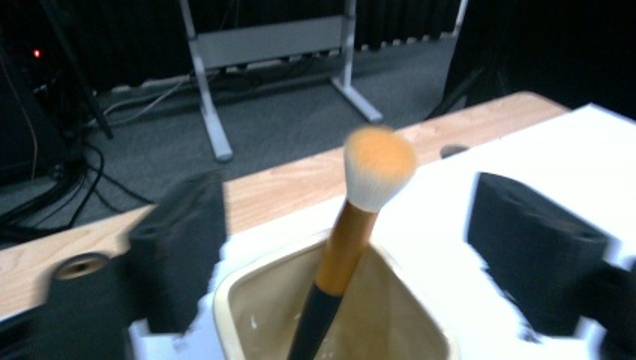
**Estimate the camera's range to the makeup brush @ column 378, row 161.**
13.4 cm

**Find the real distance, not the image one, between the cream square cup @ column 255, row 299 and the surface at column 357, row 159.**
8.4 cm

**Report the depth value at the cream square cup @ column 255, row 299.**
15.8 cm

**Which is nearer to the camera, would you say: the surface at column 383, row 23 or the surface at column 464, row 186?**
the surface at column 464, row 186

